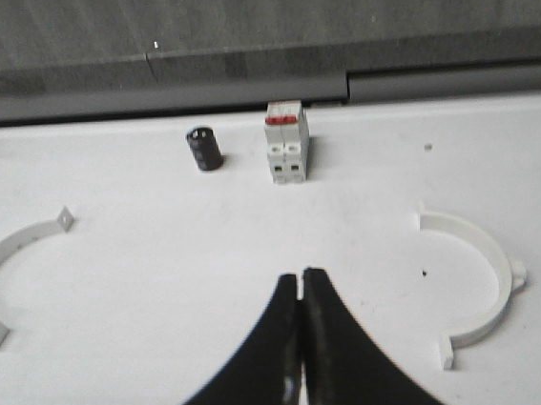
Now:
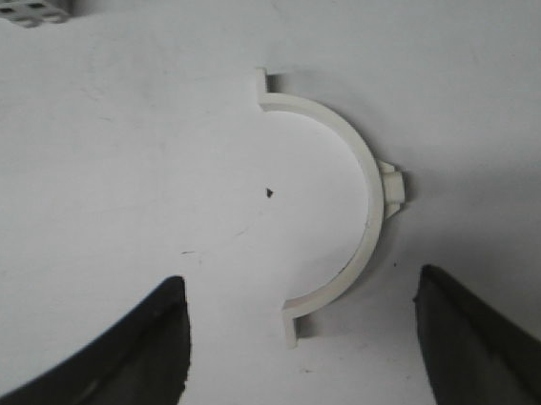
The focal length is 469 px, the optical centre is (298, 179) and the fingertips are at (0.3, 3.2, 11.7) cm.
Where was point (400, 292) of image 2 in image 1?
[531, 345]
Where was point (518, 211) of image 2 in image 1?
out of view
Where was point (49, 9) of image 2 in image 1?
[299, 172]
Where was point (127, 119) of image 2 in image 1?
[331, 228]
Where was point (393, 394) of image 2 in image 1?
out of view
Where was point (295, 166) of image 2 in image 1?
[442, 260]
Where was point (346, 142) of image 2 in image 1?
[479, 249]
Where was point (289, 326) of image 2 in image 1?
[445, 345]
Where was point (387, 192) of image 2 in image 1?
[513, 268]
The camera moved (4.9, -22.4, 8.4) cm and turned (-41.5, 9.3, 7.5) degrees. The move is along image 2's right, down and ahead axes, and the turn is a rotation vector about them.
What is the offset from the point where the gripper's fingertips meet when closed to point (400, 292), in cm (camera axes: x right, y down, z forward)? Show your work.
Match in image 1: (531, 345)
Lens distortion: small
With the camera's turn undone = (531, 345) rotated by (41.5, -9.3, -7.5) degrees = (443, -37)
Disparity in y = -37 − 292 = -329 px
Pixels from centre = -37 − 179 = -216 px
Depth = (focal length × move down − pixels from centre × move ahead) ÷ disparity = (469 × (-22.4) − (-216) × 8.4) ÷ (-329) = (-10505.6 − (-1814.4)) ÷ (-329) = -8691.2 ÷ (-329) = 26.4 cm
Right of the camera = (x − centre x) × depth ÷ focal length = (400 − 298) × 26.4 ÷ 469 = 5.7 cm
Down from the camera = (y − centre y) × depth ÷ focal length = (292 − 179) × 26.4 ÷ 469 = 6.4 cm
Offset = (right, down, depth) − fingertips = (5.7, 6.4, 26.4) − (0.3, 3.2, 11.7) = (5.4, 3.2, 14.7) cm
If I closed now, would that point be between the fingertips? no
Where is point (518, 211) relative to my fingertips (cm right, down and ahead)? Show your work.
Match in image 1: out of view, so can't triangulate
Depth ≈ 26.3 cm
Right of the camera = (x − centre x) × depth ÷ focal length = (518 − 298) × 26.3 ÷ 469 = 12.3 cm
Down from the camera = (y − centre y) × depth ÷ focal length = (211 − 179) × 26.3 ÷ 469 = 1.8 cm
Offset = (right, down, depth) − fingertips = (12.3, 1.8, 26.3) − (0.3, 3.2, 11.7) = (12.0, -1.4, 14.6) cm
If I closed now, would that point be between the fingertips? no
